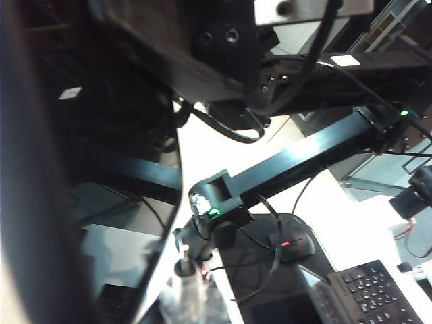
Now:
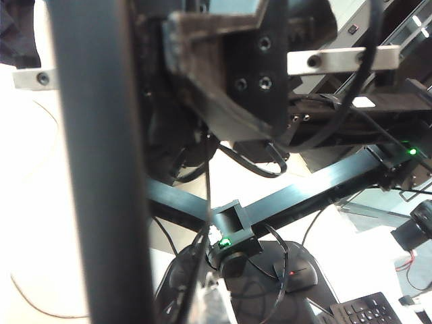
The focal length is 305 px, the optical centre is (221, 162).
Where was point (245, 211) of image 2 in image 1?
[234, 181]
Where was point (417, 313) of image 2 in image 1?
[418, 281]
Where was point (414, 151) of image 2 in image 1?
[406, 112]
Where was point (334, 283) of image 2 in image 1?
[331, 253]
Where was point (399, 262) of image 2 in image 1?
[398, 230]
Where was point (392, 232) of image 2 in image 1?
[390, 201]
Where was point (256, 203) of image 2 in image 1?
[244, 172]
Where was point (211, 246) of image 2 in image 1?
[200, 216]
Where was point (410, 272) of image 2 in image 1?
[409, 239]
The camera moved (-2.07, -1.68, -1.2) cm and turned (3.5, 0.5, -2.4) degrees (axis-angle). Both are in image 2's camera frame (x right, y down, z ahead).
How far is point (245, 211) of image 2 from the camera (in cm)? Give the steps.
Match in image 1: (234, 181)
Lens distortion: small
Without the rotation = (234, 181) rotated by (-3.5, -0.5, 2.4) degrees = (230, 200)
Disparity in x = 230 - 245 = -15 px
Pixels from centre = 230 - 221 = 9 px
Depth = (focal length × move right - pixels from centre × move ahead) / disparity = (305 × (-2.07) - 9 × (-1.2)) / (-15) = (-631.35 - (-10.8)) / (-15) = -620.55 / (-15) = 41.4 cm
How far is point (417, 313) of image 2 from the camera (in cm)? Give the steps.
Match in image 1: (418, 281)
Lens distortion: small
Without the rotation = (418, 281) rotated by (-3.5, -0.5, 2.4) degrees = (414, 311)
Disparity in x = 414 - 417 = -3 px, too small to triangulate
Depth ≈ 68.6 cm
